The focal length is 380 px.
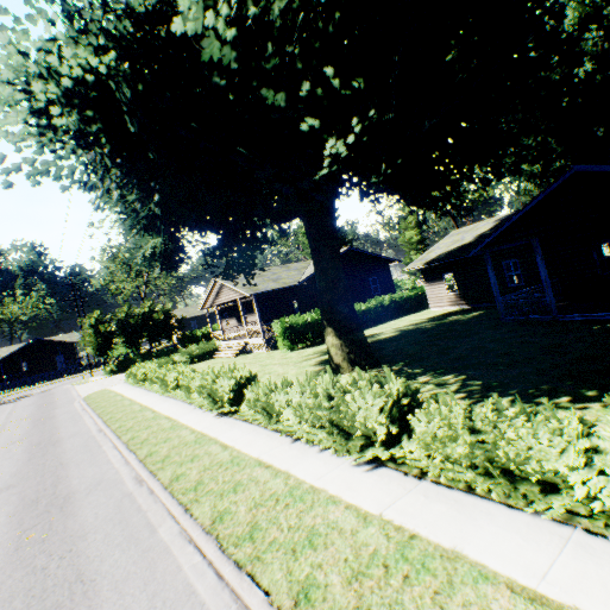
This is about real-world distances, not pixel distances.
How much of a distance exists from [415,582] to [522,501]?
2.01 meters

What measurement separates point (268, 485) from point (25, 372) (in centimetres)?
7204

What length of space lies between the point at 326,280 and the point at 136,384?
57.8 feet

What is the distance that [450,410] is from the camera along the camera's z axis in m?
6.98

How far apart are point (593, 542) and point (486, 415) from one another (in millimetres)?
2183

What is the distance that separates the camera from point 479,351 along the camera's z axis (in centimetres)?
1429

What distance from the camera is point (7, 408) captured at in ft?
108

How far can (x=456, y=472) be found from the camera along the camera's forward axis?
6.11 meters

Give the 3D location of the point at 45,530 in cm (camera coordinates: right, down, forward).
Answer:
(-548, 474, 833)

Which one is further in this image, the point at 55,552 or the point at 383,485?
the point at 55,552

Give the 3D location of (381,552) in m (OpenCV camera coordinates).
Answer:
(0.98, 3.18, 5.14)

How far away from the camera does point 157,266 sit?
1704 cm

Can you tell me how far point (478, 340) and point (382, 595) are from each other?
13309 millimetres

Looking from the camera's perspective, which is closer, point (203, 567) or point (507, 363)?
point (203, 567)

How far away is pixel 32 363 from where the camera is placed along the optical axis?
6384 centimetres

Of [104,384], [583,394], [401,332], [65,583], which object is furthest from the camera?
[104,384]

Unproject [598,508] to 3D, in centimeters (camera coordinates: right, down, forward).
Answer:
(328, 225, 442)

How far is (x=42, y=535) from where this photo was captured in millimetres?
8158

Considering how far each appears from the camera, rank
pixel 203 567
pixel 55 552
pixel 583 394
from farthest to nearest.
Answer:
pixel 583 394 → pixel 55 552 → pixel 203 567

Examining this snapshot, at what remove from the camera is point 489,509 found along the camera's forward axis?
5462mm

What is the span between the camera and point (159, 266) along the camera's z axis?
17.8m

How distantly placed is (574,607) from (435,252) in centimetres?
2697

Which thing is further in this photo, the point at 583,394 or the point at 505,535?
the point at 583,394
